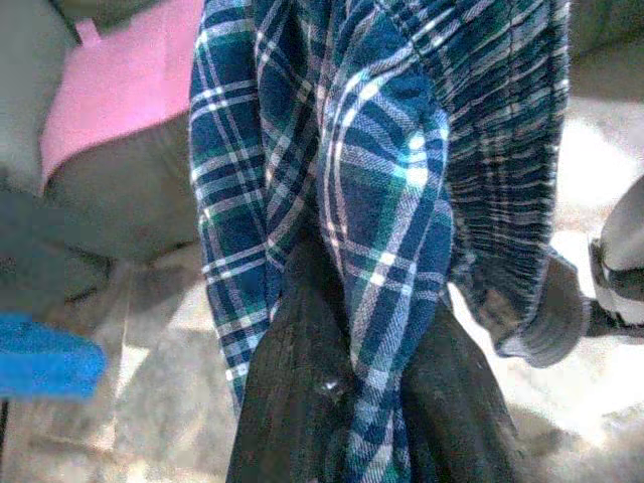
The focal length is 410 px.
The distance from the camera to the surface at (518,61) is 3 in.
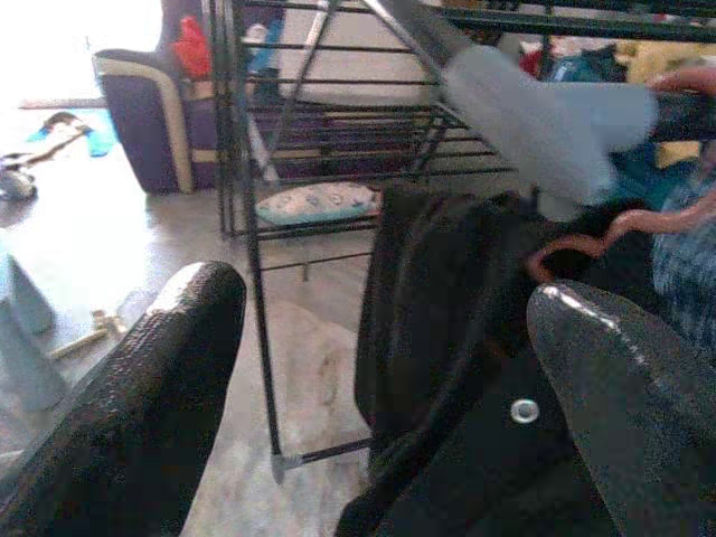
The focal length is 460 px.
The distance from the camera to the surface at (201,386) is 3 in.
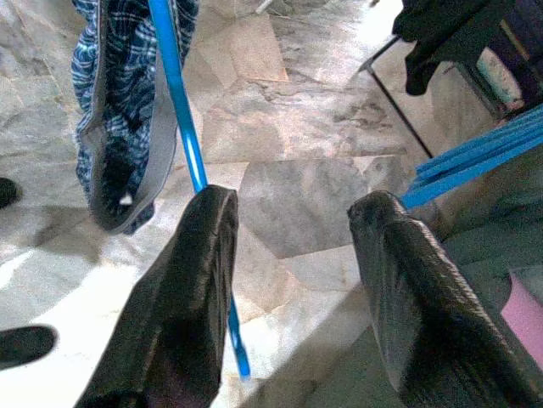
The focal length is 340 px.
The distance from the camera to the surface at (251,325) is 34 in.
